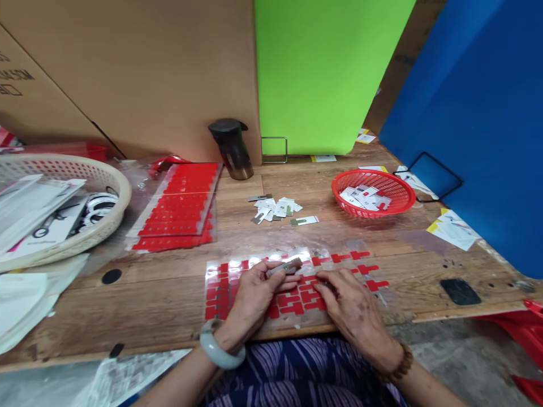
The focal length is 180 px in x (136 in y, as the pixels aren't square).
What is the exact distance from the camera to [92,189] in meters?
0.471

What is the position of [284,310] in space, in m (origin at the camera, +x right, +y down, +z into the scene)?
(0.021, 0.230, 0.285)

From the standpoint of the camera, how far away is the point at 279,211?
0.425 metres

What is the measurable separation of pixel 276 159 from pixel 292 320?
0.544 m

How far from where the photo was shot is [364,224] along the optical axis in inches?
15.38

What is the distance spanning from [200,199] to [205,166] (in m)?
0.172

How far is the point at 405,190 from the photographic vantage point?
0.388 metres

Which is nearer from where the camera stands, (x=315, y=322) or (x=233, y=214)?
(x=315, y=322)

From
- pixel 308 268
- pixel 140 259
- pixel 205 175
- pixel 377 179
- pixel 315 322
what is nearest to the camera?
pixel 315 322

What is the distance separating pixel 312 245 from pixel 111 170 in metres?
0.493

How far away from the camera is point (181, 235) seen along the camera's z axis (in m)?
0.394

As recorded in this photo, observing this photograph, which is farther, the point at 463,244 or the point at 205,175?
the point at 205,175

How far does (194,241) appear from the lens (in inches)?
15.00

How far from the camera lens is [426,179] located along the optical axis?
1.501 ft

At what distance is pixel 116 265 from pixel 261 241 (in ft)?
0.977

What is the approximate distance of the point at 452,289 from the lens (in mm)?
289

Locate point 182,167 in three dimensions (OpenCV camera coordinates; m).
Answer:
(-0.278, -0.149, 0.564)

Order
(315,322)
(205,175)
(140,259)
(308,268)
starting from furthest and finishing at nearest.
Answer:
(205,175) → (140,259) → (308,268) → (315,322)

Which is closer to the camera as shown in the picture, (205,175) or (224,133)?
(224,133)

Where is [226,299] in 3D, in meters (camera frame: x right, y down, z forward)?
(-0.077, 0.217, 0.304)

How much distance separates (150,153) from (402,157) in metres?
0.759

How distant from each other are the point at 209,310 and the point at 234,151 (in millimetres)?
431

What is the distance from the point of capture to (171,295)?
1.042ft
